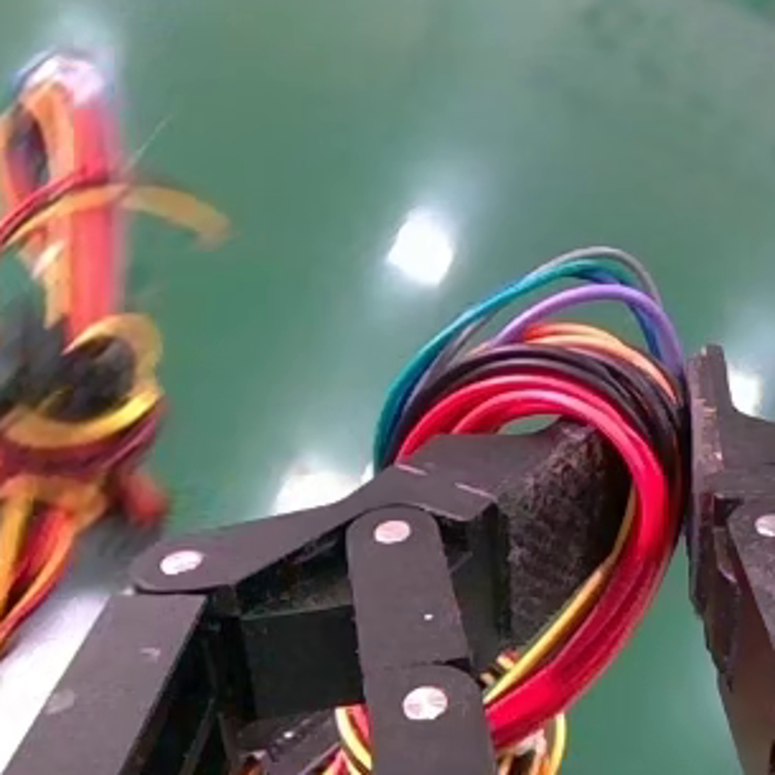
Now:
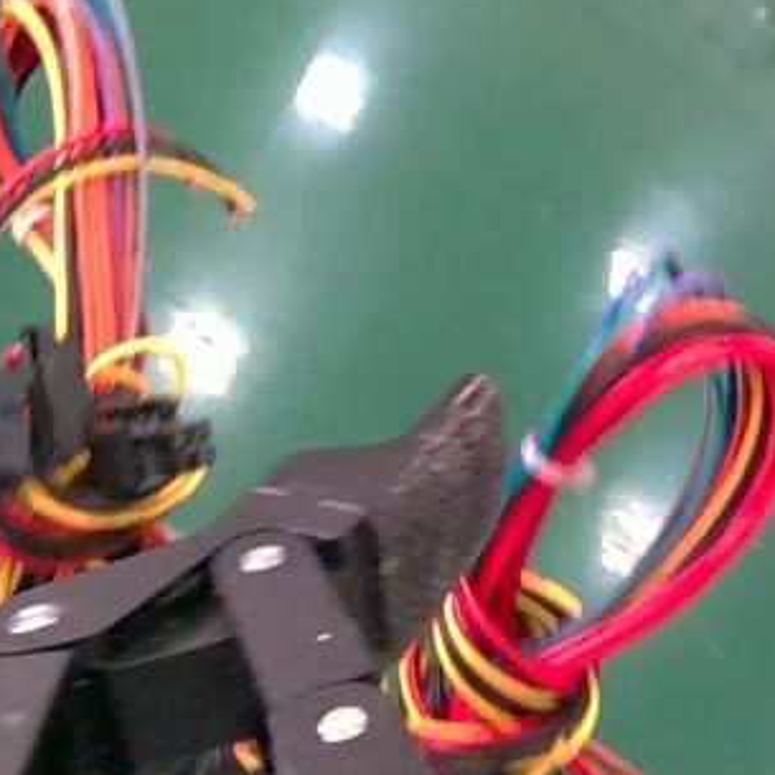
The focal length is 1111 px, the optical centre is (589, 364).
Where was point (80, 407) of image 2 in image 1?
[53, 362]
